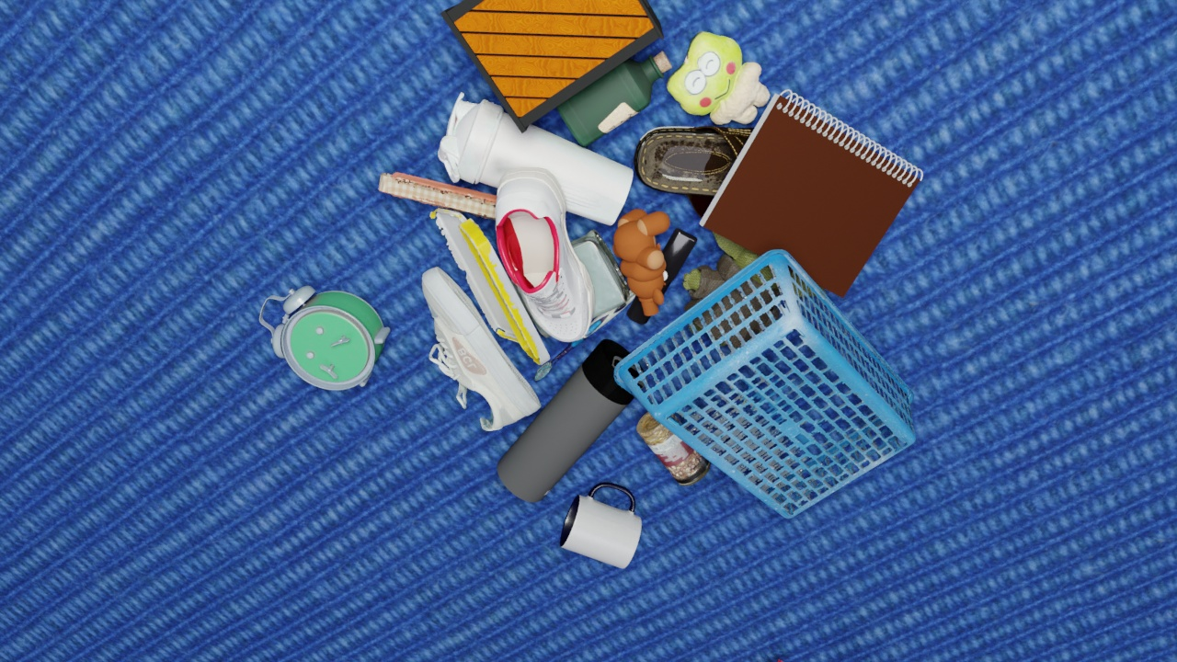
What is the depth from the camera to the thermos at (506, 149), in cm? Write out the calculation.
Edges: (445, 132), (627, 198)
True span across the line of sight ~ 22.5 cm
Span in the image = sqrt((627 - 445)**2 + (198 - 132)**2) = 194 px
Focal length ~ 840 px
Distance from the camera = focal length * true span / span in the image = 840 * 22.5 / 194 = 97.4 cm
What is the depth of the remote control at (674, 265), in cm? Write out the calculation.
Edges: (687, 232), (635, 323)
True span across the line of sight ~ 13.3 cm
Span in the image = sqrt((687 - 635)**2 + (323 - 232)**2) = 105 px
Distance from the camera = focal length * true span / span in the image = 840 * 13.3 / 105 = 106.4 cm
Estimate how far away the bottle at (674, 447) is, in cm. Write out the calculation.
Edges: (636, 425), (701, 478)
True span across the line of sight ~ 11.6 cm
Span in the image = sqrt((701 - 636)**2 + (478 - 425)**2) = 84 px
Distance from the camera = focal length * true span / span in the image = 840 * 11.6 / 84 = 116.0 cm
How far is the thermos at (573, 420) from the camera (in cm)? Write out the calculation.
Edges: (629, 352), (509, 490)
True span across the line of sight ~ 24.7 cm
Span in the image = sqrt((629 - 509)**2 + (490 - 352)**2) = 183 px
Distance from the camera = focal length * true span / span in the image = 840 * 24.7 / 183 = 113.4 cm
